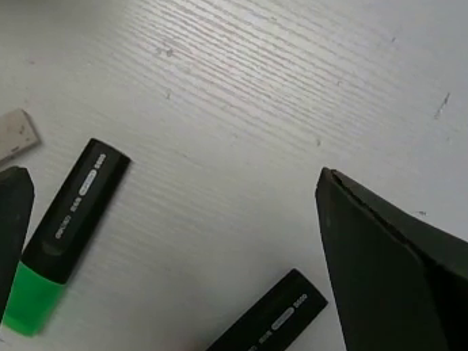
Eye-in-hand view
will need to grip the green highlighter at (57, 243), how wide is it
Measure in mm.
26 millimetres
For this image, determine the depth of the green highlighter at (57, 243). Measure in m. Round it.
0.27 metres
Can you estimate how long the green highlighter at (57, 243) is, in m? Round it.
0.10 metres
